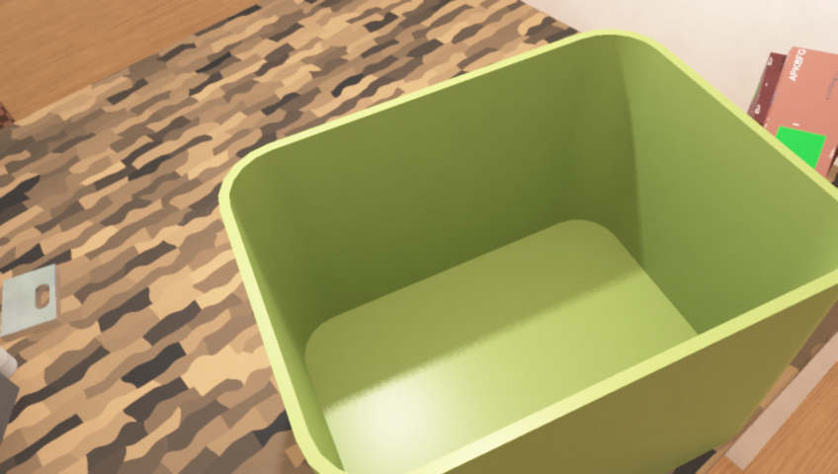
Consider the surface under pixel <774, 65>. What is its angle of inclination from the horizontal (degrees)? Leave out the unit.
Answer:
1
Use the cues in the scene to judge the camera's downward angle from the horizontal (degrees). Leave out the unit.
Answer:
51
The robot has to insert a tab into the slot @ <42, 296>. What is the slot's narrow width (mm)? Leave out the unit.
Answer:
14
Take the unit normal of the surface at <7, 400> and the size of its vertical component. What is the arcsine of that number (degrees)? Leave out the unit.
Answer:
0
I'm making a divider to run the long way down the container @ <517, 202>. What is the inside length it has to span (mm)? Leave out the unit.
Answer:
325
